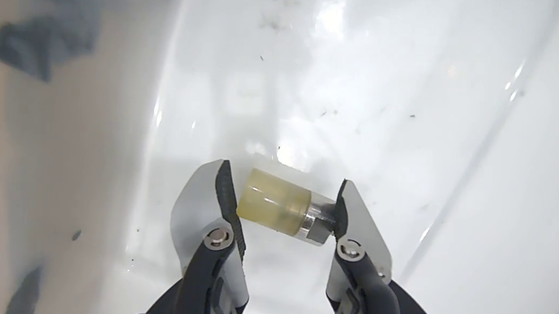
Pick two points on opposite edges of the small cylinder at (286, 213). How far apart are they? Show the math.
Actual size: about 2.5 cm
Endpoints: (279, 232), (298, 185)
Size in pixels = sqrt((298 - 279)^2 + (232 - 185)^2) = 51 px
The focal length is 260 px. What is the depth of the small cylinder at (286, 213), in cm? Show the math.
Distance = focal length * actual size / size in pixels = 260 * 2.5 / 51 = 12.7 cm
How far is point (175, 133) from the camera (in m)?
0.130
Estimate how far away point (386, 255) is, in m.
0.093
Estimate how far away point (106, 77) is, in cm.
8.8
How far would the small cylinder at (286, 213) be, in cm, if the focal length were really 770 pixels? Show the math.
Distance = focal length * actual size / size in pixels = 770 * 2.5 / 51 = 37.7 cm
